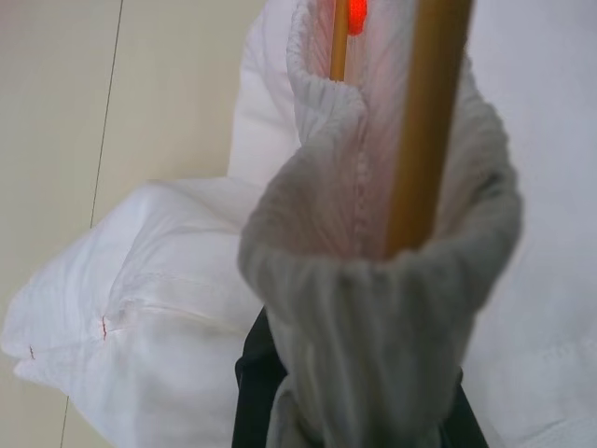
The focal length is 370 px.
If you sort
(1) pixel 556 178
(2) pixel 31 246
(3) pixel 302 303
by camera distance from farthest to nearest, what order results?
(2) pixel 31 246 > (1) pixel 556 178 > (3) pixel 302 303

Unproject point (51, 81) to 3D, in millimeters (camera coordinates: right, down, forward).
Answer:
(-210, -123, 308)

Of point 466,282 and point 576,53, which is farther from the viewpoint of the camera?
point 576,53

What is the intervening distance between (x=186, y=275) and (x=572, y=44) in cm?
19.8

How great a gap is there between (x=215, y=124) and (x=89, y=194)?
0.119 m

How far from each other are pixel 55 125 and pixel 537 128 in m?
0.340

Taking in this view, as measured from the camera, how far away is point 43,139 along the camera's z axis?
302mm

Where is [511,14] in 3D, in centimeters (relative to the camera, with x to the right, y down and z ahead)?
(10.1, -10.0, 17.0)

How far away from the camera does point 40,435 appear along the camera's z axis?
256 mm

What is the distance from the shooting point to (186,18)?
258mm

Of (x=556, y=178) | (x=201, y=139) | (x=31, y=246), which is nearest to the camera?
(x=556, y=178)

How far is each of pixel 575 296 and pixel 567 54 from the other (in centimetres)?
10.9

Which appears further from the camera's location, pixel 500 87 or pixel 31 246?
pixel 31 246

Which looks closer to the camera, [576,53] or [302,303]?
[302,303]

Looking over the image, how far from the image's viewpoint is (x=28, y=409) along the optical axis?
26.5 cm

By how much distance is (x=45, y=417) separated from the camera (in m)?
0.257

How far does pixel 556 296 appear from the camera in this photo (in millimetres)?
158

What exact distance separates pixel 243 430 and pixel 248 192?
153 millimetres

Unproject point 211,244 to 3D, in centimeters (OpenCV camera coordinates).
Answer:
(-3.4, 0.7, 14.4)

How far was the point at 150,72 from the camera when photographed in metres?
0.265

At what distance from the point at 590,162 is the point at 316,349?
0.549ft

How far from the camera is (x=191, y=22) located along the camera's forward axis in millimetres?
255

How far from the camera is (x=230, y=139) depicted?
22.5cm
